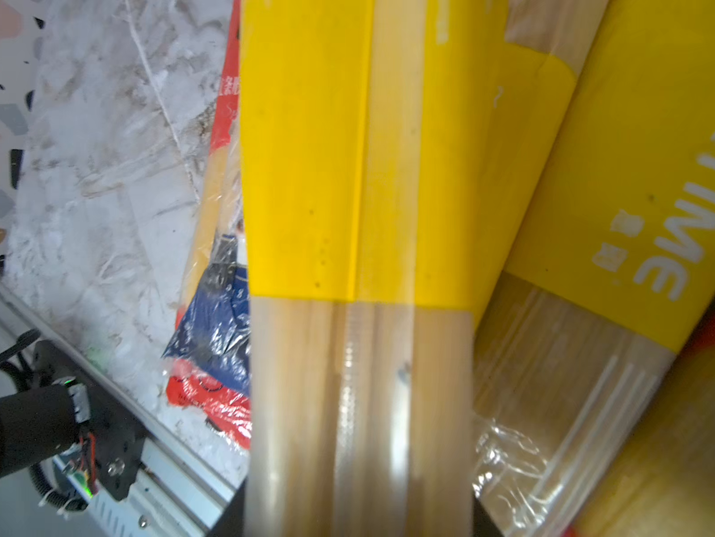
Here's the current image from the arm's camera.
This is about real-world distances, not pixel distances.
distance from point <649, 317> to point <37, 365>: 53 cm
distance from point <591, 260> to point <333, 33>: 12 cm
distance from point <113, 296> to point <79, 82>: 24 cm
proximity winner point <79, 82> vs point <649, 317>: Point <649, 317>
